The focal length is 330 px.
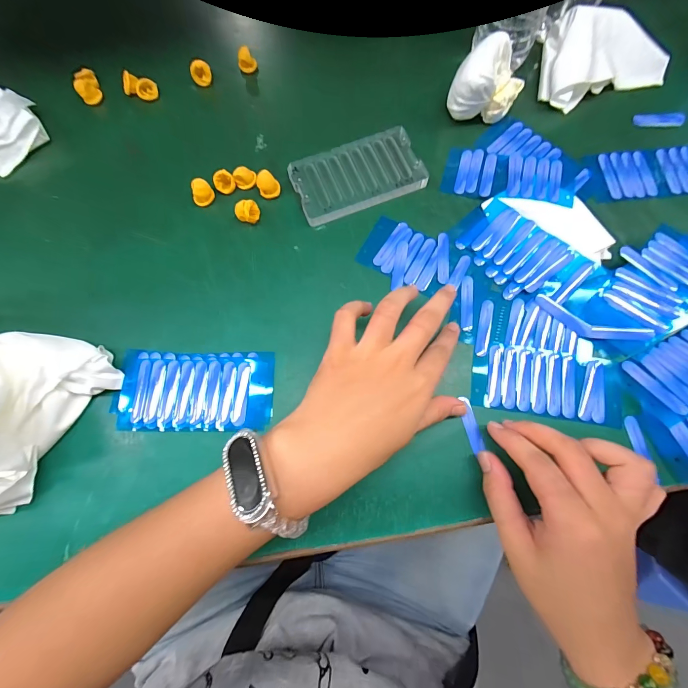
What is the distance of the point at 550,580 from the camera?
0.638 ft

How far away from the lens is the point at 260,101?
35.9 cm

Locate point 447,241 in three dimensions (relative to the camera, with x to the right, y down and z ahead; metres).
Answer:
(0.096, -0.096, 0.305)

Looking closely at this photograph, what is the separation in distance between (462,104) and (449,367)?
0.842 ft

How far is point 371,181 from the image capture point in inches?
12.32

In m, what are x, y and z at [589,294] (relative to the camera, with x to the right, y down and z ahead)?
(0.206, -0.042, 0.277)

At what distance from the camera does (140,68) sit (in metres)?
0.367

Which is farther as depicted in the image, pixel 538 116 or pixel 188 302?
pixel 538 116

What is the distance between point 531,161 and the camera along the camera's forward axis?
12.49 inches

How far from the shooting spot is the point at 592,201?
0.316 m

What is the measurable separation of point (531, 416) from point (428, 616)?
306mm

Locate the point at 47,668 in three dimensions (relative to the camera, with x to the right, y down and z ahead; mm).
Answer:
(-147, 161, 163)

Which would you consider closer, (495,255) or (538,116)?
(495,255)

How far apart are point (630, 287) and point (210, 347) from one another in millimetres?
353

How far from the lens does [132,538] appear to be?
19.0 centimetres

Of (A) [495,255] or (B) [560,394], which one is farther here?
(A) [495,255]

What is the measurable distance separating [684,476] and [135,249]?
0.501 metres

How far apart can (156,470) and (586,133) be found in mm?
514

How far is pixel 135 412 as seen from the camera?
26.5 cm

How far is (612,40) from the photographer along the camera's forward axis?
0.329 metres

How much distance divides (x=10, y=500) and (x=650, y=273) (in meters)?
0.523

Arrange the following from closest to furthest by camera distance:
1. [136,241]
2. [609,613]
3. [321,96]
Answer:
[609,613] < [136,241] < [321,96]

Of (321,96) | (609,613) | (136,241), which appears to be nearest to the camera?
(609,613)
